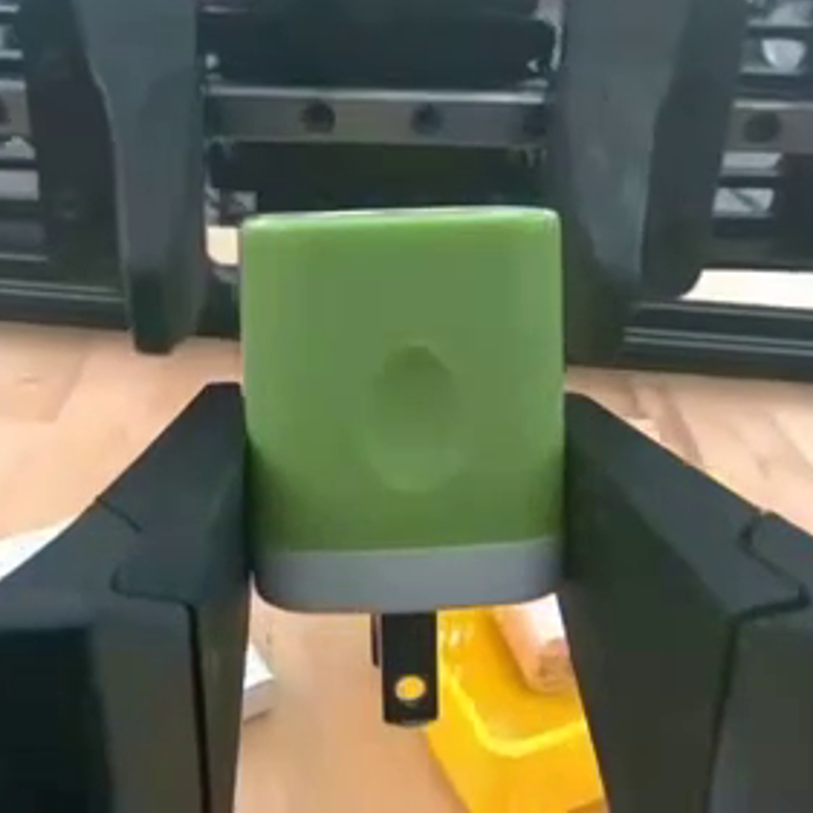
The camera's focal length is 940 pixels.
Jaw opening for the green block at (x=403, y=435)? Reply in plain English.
Approximately 0.029 m.
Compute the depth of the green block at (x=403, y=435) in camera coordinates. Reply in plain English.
That's 0.083 m.
